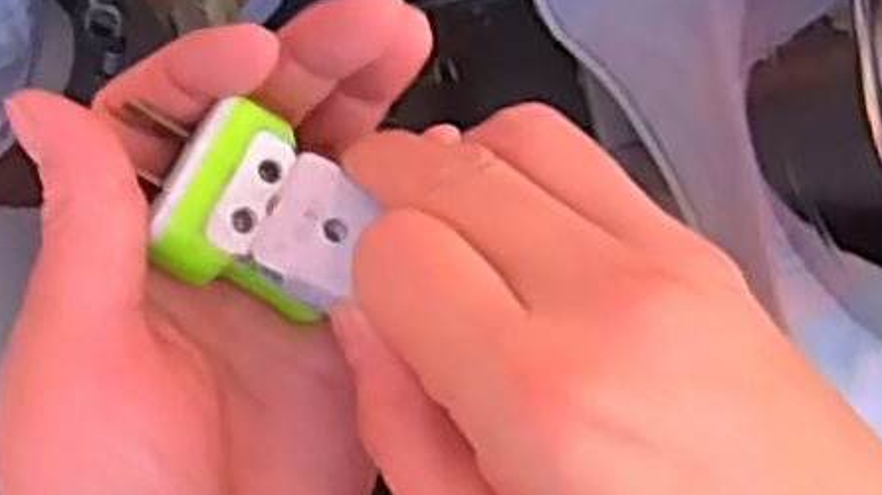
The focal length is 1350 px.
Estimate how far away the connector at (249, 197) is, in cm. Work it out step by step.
Opposite edges: (165, 175), (359, 241)
Real span ≈ 4.5 cm
Span in pixels = √((359 − 165)² + (241 − 175)²) = 205 px
Depth = focal length × real span / span in pixels = 1350 × 4.5 / 205 = 29.6 cm
